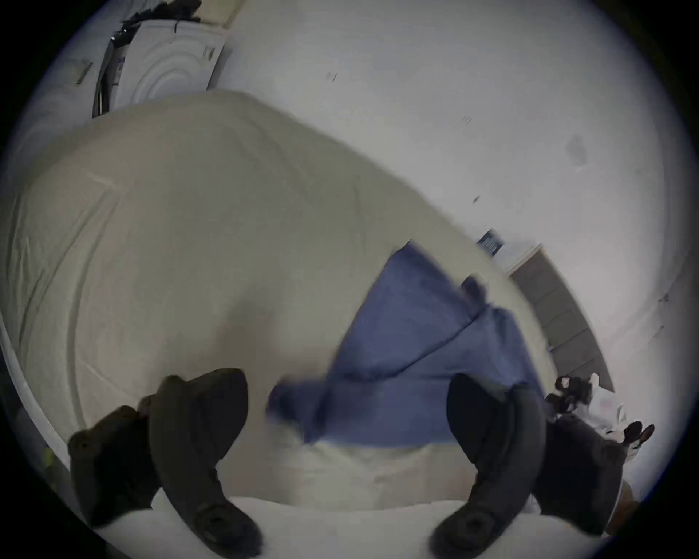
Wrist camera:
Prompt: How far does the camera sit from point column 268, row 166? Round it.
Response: 0.33 m

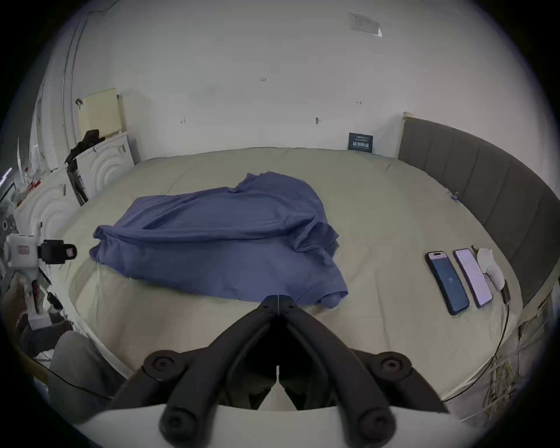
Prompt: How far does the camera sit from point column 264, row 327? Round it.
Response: 0.07 m

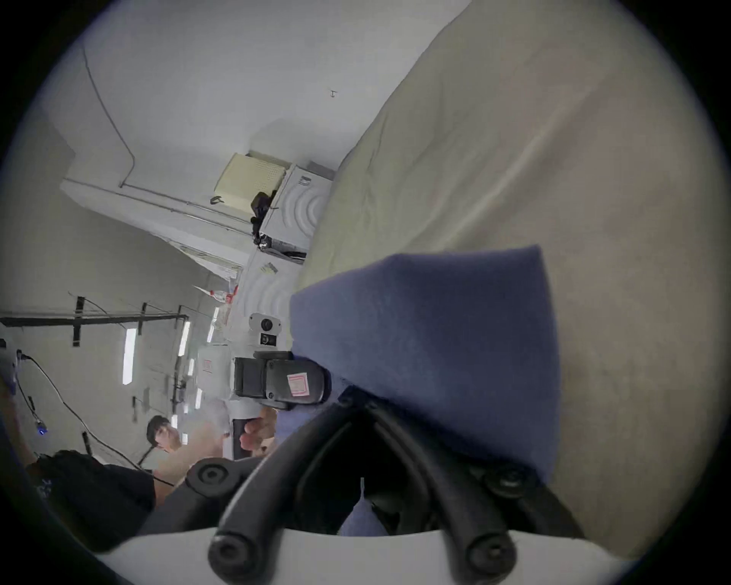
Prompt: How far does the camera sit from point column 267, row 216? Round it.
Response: 1.18 m

